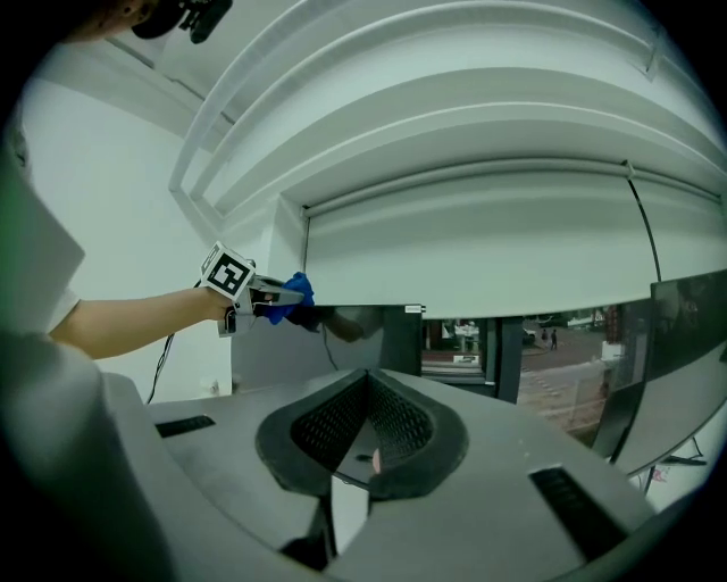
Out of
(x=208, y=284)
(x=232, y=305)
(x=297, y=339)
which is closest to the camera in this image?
(x=208, y=284)

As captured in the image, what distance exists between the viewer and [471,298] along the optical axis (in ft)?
1.76

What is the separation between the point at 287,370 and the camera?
344mm

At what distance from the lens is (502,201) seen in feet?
1.69

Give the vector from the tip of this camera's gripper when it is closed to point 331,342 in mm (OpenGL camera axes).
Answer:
(-55, -50, -195)

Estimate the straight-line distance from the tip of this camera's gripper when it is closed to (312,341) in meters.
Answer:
0.24

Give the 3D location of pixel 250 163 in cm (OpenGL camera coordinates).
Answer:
(-68.6, 73.8, -78.3)

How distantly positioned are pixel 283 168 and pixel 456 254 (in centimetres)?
100.9

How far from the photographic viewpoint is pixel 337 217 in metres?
0.86

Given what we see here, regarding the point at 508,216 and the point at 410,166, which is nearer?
the point at 508,216

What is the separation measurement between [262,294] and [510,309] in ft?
2.29

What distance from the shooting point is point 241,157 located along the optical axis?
74.5 centimetres

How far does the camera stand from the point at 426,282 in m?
0.62

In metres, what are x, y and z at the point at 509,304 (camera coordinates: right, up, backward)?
(0.482, -0.059, -0.474)

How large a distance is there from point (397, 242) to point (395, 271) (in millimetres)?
121

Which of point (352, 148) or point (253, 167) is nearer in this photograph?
point (352, 148)

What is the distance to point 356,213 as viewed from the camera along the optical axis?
81.2 cm

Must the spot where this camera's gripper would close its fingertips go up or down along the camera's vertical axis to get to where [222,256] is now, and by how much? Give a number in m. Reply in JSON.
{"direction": "up", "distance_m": 0.101}

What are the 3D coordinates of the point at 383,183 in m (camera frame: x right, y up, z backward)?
(0.083, 0.472, -0.719)

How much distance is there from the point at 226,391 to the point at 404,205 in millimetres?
1073

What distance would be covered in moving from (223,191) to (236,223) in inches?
11.52

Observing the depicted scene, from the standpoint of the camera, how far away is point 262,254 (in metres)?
0.76

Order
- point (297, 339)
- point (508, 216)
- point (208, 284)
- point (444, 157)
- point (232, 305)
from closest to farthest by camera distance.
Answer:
point (208, 284), point (232, 305), point (297, 339), point (508, 216), point (444, 157)

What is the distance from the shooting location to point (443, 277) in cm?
59.1

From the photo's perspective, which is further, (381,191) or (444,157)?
(381,191)

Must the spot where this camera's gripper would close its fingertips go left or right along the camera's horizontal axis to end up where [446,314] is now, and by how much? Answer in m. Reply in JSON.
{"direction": "right", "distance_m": 0.295}

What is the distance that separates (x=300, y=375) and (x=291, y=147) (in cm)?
101.3
